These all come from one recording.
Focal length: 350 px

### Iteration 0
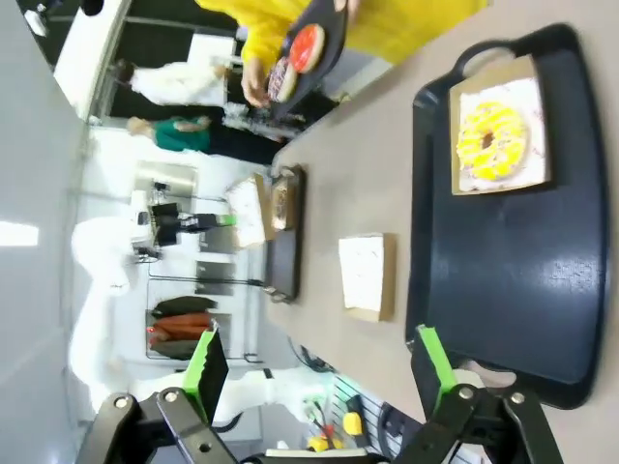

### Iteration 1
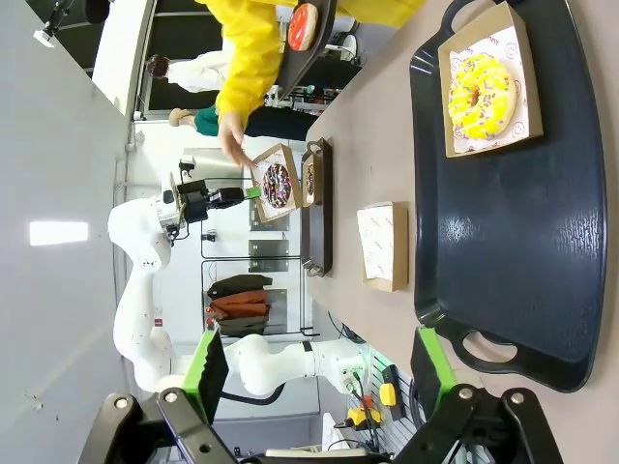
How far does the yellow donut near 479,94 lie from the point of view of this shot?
Approx. 0.31m.
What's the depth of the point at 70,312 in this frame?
Approx. 2.62m.
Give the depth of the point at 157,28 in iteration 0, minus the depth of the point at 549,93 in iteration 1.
3.82m.
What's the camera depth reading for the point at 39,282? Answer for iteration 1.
Approx. 2.14m.
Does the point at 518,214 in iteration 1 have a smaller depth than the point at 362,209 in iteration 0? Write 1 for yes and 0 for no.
1
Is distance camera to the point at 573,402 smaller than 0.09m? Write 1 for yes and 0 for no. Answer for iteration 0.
0
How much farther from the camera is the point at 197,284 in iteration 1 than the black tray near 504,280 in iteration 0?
3.93m.
